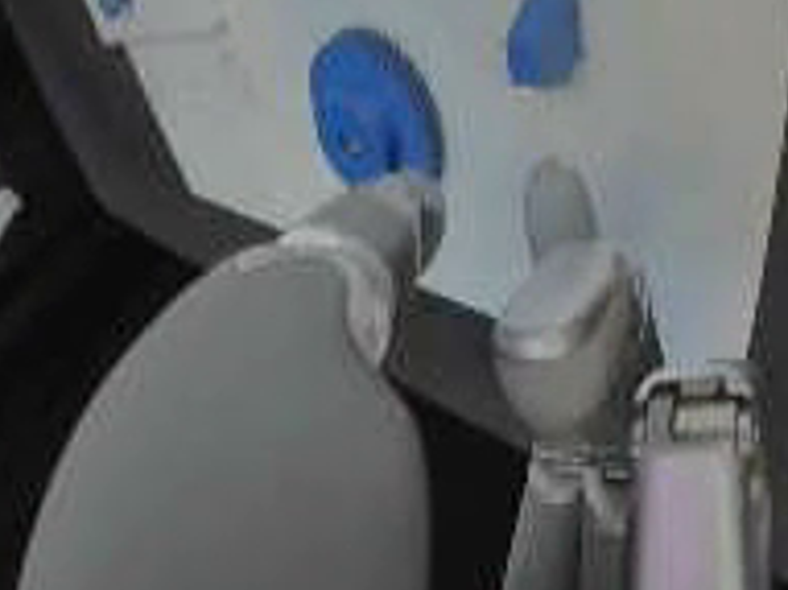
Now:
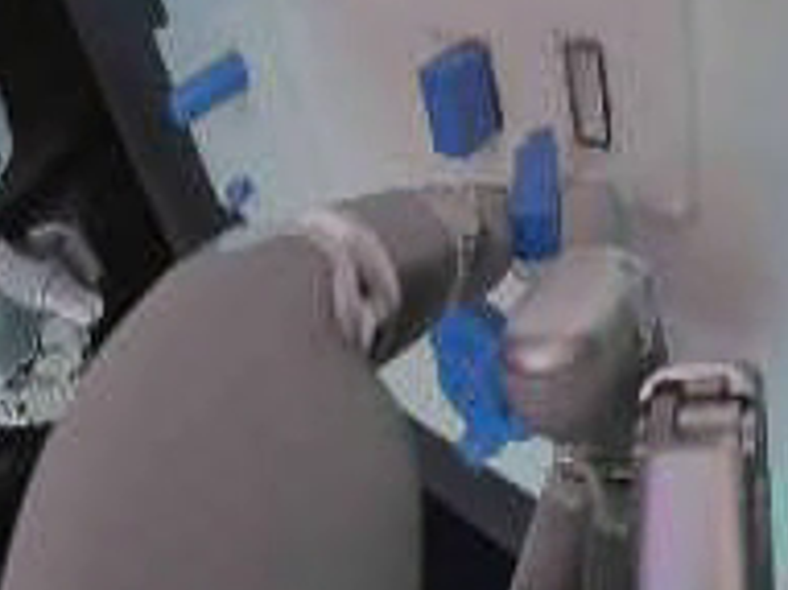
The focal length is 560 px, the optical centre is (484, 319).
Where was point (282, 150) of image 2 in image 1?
out of view
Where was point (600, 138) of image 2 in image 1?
out of view
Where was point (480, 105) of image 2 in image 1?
out of view
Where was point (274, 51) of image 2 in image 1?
out of view
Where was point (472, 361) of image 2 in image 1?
[349, 91]
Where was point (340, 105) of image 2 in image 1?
out of view
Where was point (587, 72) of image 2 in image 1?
out of view
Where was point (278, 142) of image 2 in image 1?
out of view
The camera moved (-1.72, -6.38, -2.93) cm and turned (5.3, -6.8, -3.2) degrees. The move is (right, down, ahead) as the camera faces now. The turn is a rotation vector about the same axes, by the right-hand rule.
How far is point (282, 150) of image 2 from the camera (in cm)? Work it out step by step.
In image 1: out of view, so can't triangulate
Depth by eye ≈ 27.1 cm
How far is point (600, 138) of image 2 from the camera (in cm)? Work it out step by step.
In image 1: out of view, so can't triangulate
Depth by eye ≈ 14.1 cm
